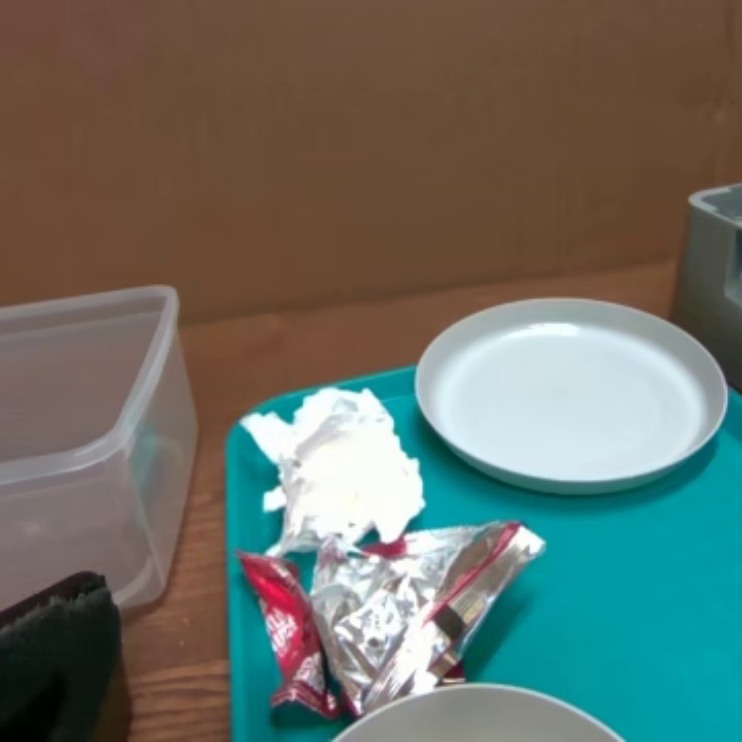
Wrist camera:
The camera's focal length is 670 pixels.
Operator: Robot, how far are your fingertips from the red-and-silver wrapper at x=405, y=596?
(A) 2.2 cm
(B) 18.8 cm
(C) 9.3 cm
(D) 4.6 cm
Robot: B
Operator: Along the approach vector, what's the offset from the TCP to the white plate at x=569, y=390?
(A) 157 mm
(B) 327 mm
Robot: B
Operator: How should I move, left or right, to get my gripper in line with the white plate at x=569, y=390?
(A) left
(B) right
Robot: B
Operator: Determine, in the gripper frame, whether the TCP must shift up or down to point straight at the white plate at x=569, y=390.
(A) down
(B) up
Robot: A
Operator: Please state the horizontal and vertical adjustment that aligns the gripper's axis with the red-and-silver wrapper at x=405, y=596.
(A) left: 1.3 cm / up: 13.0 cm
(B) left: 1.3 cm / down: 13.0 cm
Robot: B
